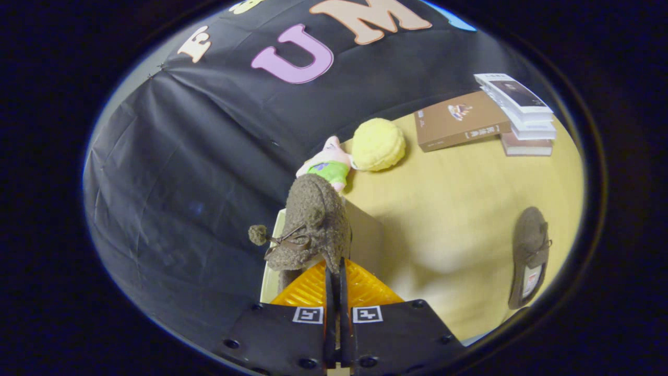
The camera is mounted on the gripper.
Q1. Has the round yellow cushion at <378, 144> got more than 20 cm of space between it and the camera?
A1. Yes

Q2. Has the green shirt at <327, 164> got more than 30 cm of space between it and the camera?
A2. Yes

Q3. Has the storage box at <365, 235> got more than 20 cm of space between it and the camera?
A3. Yes

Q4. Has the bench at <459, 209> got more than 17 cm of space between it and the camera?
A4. Yes

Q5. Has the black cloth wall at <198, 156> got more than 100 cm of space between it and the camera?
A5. No

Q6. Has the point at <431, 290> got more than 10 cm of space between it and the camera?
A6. Yes

